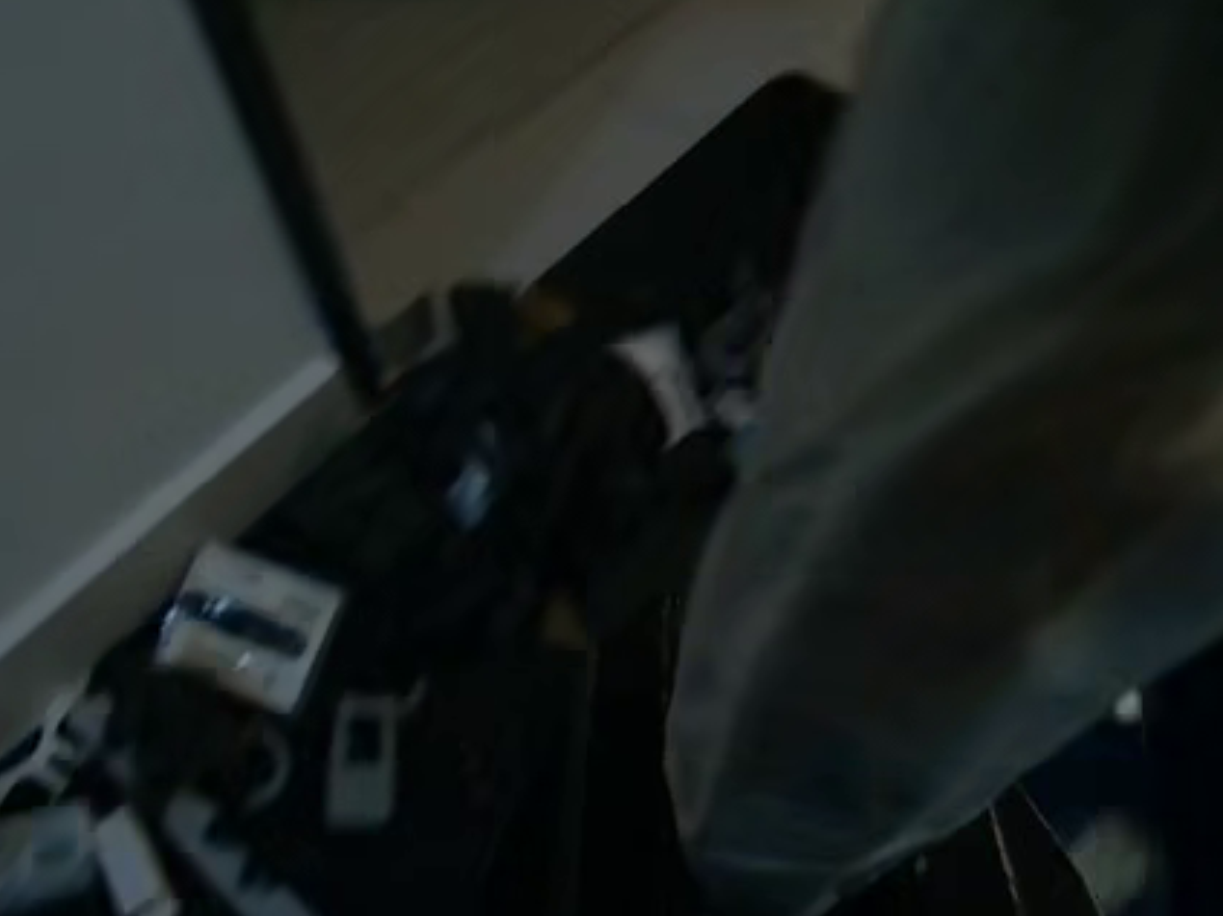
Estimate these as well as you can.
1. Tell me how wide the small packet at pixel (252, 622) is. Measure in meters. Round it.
0.10 m
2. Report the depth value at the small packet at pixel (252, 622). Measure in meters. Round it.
0.72 m
